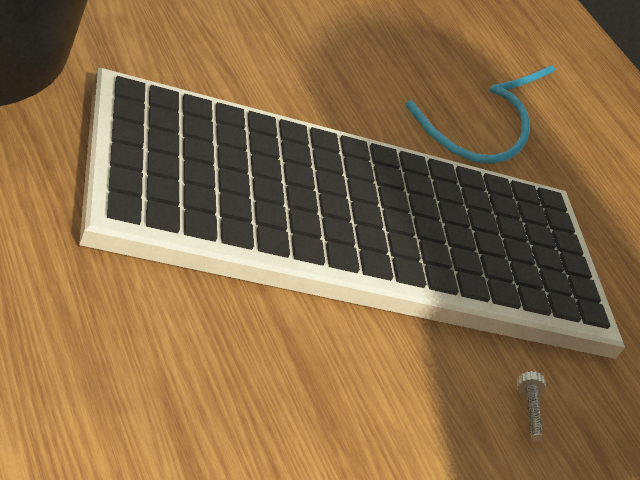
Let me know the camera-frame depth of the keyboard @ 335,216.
598 millimetres
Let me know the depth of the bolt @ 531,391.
569 millimetres
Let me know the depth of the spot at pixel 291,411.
510 millimetres
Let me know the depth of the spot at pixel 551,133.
787 millimetres
